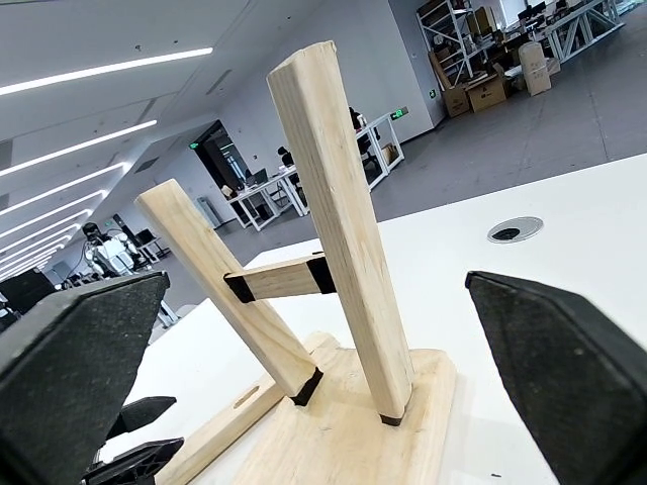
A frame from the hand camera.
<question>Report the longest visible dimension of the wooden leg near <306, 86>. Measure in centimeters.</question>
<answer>Estimated 21.6 cm.</answer>
